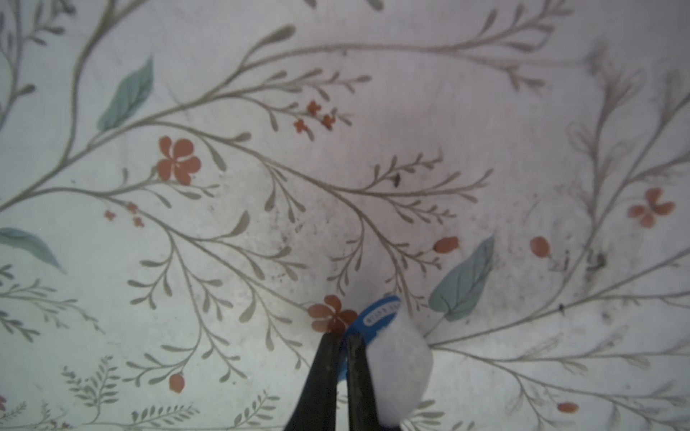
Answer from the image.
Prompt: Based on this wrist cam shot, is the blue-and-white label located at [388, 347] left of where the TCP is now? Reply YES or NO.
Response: NO.

